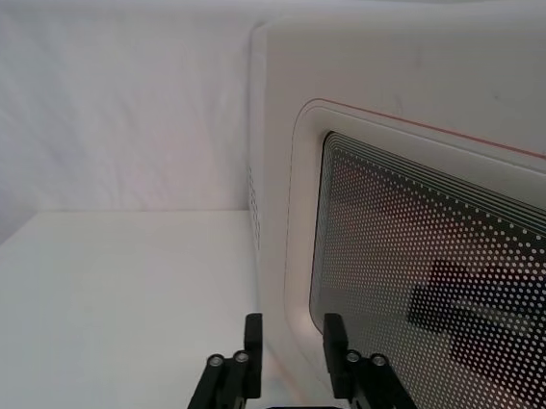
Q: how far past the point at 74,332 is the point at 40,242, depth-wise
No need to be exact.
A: about 15 cm
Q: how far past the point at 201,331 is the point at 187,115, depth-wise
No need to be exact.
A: about 18 cm
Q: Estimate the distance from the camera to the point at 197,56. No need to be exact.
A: about 49 cm
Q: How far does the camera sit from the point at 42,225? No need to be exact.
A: about 52 cm
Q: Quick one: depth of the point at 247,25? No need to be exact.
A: about 48 cm
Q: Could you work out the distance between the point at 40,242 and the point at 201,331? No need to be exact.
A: about 28 cm
